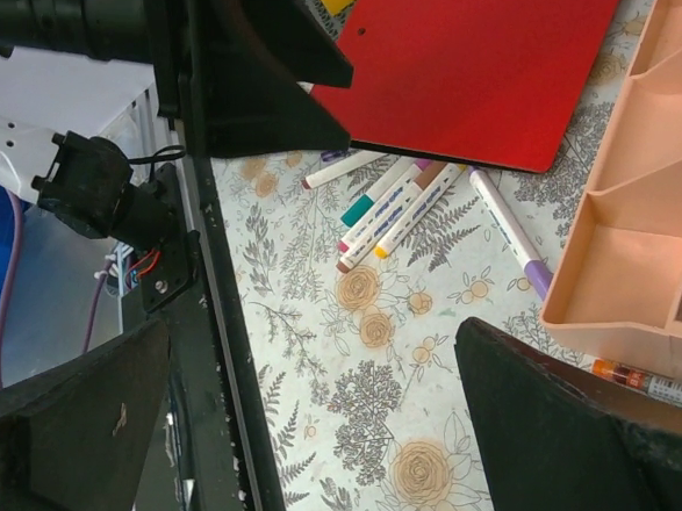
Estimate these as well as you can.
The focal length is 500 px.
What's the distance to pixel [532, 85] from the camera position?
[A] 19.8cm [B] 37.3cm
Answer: B
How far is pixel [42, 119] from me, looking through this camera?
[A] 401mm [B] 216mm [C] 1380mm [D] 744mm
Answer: D
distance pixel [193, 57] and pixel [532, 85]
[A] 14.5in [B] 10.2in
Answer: B
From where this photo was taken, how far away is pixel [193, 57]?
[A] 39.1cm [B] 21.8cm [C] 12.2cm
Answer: B
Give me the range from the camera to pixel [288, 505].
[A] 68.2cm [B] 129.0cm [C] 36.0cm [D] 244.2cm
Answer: C
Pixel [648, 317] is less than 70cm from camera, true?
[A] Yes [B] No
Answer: A
